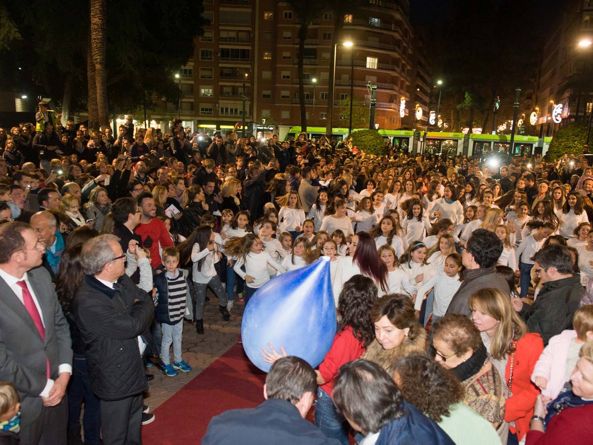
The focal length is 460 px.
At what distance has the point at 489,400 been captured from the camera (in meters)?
2.86

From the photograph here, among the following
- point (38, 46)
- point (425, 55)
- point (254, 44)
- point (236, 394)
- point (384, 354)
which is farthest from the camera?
point (425, 55)

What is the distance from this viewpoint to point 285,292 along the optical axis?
3.12 meters

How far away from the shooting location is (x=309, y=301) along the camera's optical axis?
308 centimetres

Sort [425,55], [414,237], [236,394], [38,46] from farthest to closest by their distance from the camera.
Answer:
[425,55]
[38,46]
[414,237]
[236,394]

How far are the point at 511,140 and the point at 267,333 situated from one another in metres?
31.4

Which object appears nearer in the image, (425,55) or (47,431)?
(47,431)

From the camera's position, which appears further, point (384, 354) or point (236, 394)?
point (236, 394)

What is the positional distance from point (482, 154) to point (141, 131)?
27.5 m

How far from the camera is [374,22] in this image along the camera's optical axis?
6206 centimetres

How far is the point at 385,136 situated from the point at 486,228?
2984 centimetres

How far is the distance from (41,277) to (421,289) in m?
4.33

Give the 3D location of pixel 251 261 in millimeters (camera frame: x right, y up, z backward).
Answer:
(-663, -576, -6900)

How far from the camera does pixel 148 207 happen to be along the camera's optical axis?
21.0 feet

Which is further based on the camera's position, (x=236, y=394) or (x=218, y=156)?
(x=218, y=156)

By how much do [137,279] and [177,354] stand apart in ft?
3.61

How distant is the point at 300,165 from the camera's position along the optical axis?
587 inches

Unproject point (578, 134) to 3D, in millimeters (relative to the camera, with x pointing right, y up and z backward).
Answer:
(13218, 4112, -21565)

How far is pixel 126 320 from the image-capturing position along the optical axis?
364 centimetres

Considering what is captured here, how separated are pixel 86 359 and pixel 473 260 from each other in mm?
3501

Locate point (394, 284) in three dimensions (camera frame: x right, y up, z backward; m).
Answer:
(1.22, -0.76, -5.74)

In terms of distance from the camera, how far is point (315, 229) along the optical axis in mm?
9738

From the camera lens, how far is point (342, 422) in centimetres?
378
